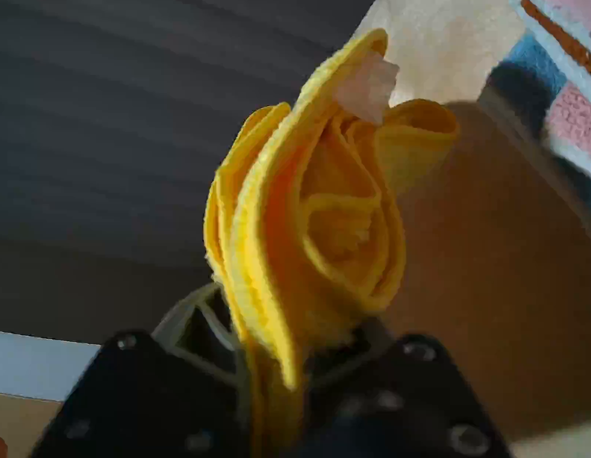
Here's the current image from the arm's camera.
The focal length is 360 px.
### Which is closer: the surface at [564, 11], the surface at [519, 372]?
The surface at [564, 11].

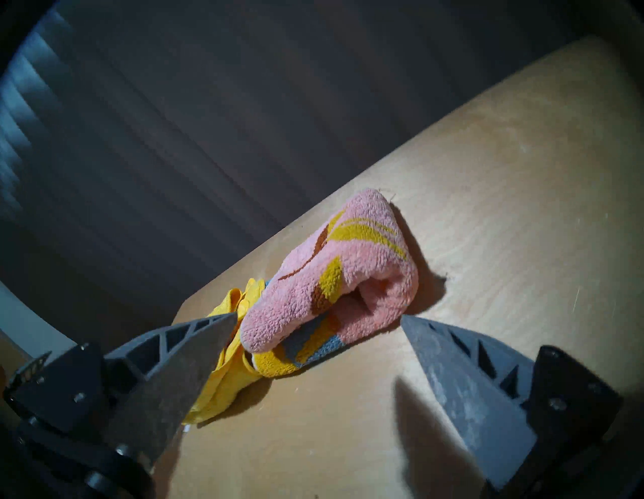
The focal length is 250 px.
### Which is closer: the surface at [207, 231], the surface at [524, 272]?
The surface at [524, 272].

